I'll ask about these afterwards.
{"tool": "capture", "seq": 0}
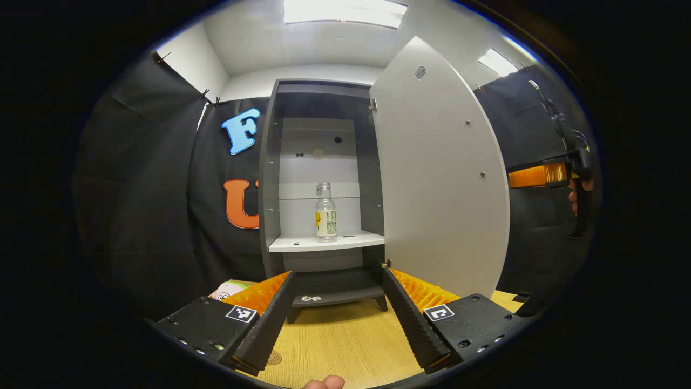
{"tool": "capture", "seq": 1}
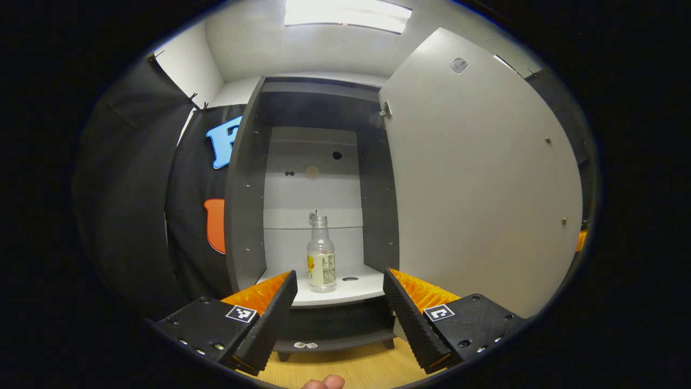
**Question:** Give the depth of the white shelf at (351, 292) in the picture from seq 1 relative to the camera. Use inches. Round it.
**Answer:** Approximately 13 inches.

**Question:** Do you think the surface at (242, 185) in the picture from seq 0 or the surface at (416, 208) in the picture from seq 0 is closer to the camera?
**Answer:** I'd say the surface at (416, 208) in the picture from seq 0.

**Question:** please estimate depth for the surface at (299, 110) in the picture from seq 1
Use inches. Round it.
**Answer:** About 19 inches from the camera.

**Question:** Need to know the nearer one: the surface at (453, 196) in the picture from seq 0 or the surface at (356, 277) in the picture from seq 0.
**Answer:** I'd say the surface at (453, 196) in the picture from seq 0.

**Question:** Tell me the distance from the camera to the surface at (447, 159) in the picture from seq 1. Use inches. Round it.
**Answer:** 9 inches, roughly.

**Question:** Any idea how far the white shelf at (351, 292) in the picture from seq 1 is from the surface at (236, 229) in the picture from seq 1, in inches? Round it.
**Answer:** That's roughly 11 inches.

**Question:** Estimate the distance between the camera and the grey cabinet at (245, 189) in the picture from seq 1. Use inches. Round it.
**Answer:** 13 inches or so.

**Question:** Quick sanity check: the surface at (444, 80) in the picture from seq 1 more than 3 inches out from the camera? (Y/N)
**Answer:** Y.

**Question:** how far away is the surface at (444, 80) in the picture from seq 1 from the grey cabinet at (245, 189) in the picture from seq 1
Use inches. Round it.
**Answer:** They're about 18 inches apart.

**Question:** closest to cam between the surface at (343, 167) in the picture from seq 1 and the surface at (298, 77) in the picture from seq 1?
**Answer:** Looks like the surface at (298, 77) in the picture from seq 1.

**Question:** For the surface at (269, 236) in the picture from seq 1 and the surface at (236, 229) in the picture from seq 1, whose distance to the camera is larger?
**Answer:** The surface at (269, 236) in the picture from seq 1, it's more distant.

